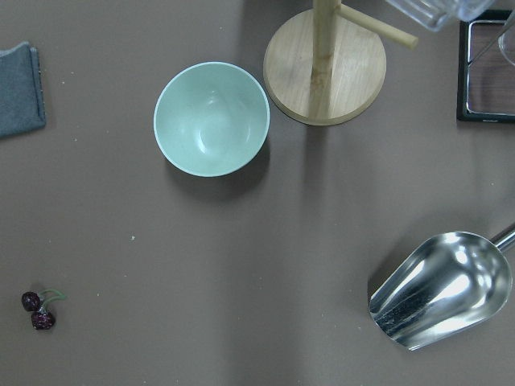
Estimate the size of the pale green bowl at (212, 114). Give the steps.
True span ≈ 13.3 cm
Opposite edges: (154, 119), (269, 119)
Apparent span = 269 - 154 = 115 px
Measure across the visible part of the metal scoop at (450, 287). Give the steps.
True span ≈ 9.9 cm
Opposite edges: (429, 239), (467, 327)
Apparent span = √((467 - 429)² + (327 - 239)²) = 96 px
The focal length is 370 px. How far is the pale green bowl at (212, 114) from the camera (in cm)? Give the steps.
Distance from the camera = focal length · true span / apparent span = 370 · 13.3 / 115 = 42.8 cm
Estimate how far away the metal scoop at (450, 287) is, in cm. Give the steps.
Distance from the camera = focal length · true span / apparent span = 370 · 9.9 / 96 = 38.2 cm
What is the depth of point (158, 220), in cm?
47.3
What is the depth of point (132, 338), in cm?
45.9
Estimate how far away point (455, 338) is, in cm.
41.3
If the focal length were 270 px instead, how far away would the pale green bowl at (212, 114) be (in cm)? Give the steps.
Distance from the camera = focal length · true span / apparent span = 270 · 13.3 / 115 = 31.2 cm
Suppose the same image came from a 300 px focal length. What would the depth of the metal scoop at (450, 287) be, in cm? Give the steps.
Distance from the camera = focal length · true span / apparent span = 300 · 9.9 / 96 = 30.9 cm
